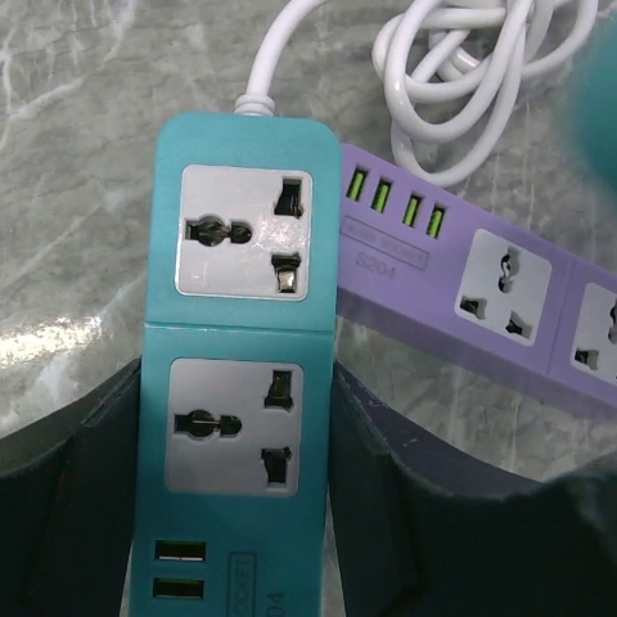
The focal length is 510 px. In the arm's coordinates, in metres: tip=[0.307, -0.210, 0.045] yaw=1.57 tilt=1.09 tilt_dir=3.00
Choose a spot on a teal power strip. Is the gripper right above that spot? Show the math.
Teal power strip: at (242, 257)
Going straight down, the gripper lands at: (239, 371)
Offset right in the picture ~ -0.005 m
Offset up in the picture ~ 0.027 m
Picture right, in the arm's axes = (cos(yaw), sin(yaw)) = (cos(1.57), sin(1.57)) = (0.001, 1.000)
Picture up, in the arm's axes = (-sin(yaw), cos(yaw)) = (-1.000, 0.001)
Move = offset right * picture right + offset up * picture up = -0.005 * (0.001, 1.000) + 0.027 * (-1.000, 0.001) = (-0.027, -0.005) m
New position = tip + move = (0.307, -0.210) + (-0.027, -0.005) = (0.280, -0.215) m
Length of the move = sqrt((-0.027)**2 + (-0.005)**2) = 0.027 m
Lined up (within 0.02 m)? 0.027 >= 0.02, so no
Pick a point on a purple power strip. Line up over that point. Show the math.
Purple power strip: at (505, 302)
Going straight down, the gripper lands at: (239, 371)
Offset right in the picture ~ 0.095 m
Offset up in the picture ~ 0.027 m
Picture right, in the arm's axes = (cos(yaw), sin(yaw)) = (cos(1.57), sin(1.57)) = (0.001, 1.000)
Picture up, in the arm's axes = (-sin(yaw), cos(yaw)) = (-1.000, 0.001)
Move = offset right * picture right + offset up * picture up = 0.095 * (0.001, 1.000) + 0.027 * (-1.000, 0.001) = (-0.027, 0.095) m
New position = tip + move = (0.307, -0.210) + (-0.027, 0.095) = (0.280, -0.115) m
Length of the move = sqrt((-0.027)**2 + 0.095**2) = 0.099 m
Lined up before moving (within 0.02 m)? 0.099 >= 0.02, so no
